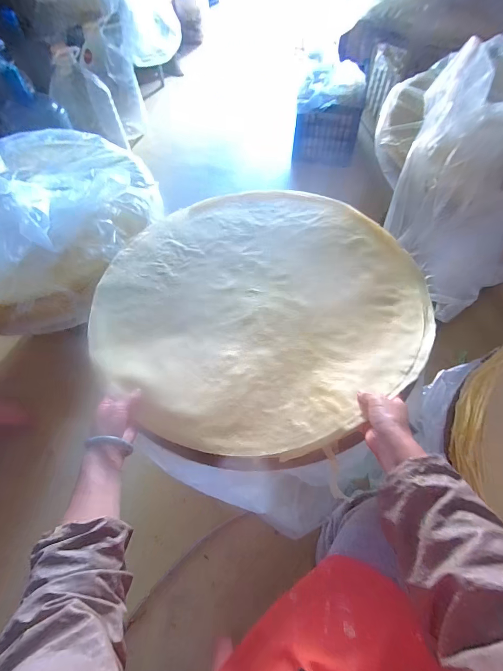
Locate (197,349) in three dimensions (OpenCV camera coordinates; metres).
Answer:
(-0.103, 0.028, 0.581)

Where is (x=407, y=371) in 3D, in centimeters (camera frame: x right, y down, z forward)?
(25.5, 6.0, 48.6)

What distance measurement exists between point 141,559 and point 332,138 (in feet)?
6.49

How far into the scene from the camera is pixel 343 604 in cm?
37.4

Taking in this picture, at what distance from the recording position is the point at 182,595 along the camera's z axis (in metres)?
0.78

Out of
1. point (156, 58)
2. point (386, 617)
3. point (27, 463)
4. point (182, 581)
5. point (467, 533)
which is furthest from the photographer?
point (156, 58)

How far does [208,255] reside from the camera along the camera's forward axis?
724mm

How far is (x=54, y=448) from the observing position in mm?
1157

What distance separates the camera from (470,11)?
56.92 inches

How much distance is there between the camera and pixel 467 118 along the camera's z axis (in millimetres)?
725

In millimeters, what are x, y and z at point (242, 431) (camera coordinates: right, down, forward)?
(-13, 159, 489)

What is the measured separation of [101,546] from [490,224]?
94.9 cm

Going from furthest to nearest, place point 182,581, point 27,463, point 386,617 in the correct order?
point 27,463
point 182,581
point 386,617

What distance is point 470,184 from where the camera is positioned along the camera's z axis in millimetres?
684

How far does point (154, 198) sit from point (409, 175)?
2.378 ft

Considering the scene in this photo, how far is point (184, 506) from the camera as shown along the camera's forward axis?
0.91 m

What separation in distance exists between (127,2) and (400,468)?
240.1 cm

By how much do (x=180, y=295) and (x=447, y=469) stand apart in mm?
549

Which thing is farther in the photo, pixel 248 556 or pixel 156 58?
pixel 156 58

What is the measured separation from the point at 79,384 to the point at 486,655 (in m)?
1.31

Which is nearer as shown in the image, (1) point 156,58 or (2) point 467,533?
(2) point 467,533

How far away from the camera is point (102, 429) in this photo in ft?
1.52

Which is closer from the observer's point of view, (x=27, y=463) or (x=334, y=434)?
(x=334, y=434)
